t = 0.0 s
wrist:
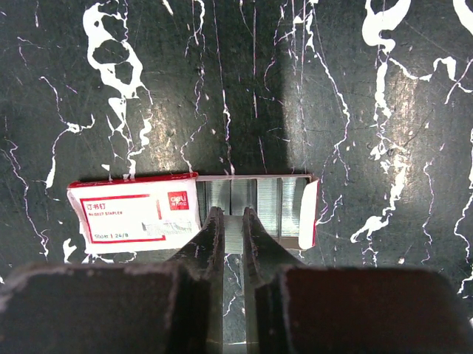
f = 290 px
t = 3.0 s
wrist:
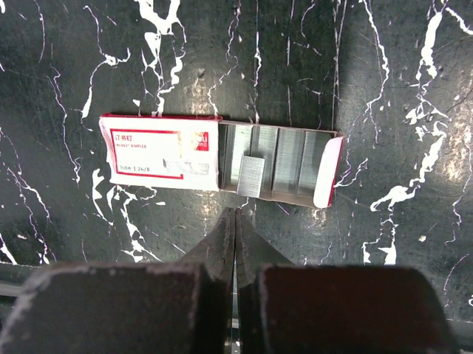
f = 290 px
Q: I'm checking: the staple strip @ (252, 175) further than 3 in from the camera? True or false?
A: True
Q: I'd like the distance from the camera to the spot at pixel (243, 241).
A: 3.9 in
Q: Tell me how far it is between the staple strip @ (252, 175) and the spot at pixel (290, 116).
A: 1.4 in
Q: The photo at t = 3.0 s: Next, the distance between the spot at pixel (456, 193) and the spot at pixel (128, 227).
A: 7.6 in
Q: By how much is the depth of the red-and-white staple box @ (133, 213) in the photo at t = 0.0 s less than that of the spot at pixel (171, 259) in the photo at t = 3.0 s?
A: 1.8 in
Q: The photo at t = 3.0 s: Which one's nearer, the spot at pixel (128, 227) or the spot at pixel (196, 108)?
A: The spot at pixel (196, 108)
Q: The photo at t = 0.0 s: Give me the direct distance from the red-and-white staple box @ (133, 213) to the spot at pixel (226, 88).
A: 3.2 in
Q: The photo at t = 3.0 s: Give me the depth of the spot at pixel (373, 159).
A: 5.8 in
